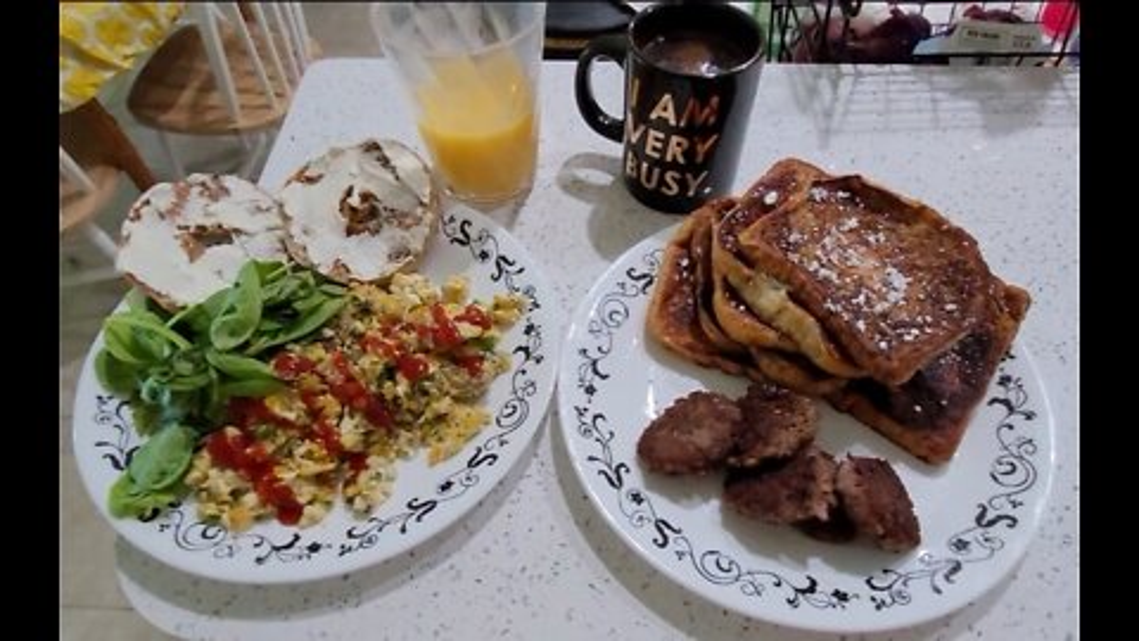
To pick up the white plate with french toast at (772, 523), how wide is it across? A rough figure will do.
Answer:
Probably around 25cm.
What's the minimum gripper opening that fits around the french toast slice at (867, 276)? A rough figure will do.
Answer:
10cm
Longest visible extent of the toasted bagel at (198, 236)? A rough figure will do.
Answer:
It's about 10cm long.
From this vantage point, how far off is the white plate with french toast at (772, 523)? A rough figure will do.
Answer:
I'd say 56cm.
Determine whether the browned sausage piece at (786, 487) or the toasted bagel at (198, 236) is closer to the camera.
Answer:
The browned sausage piece.
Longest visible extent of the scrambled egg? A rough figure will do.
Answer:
Around 20cm, longest side.
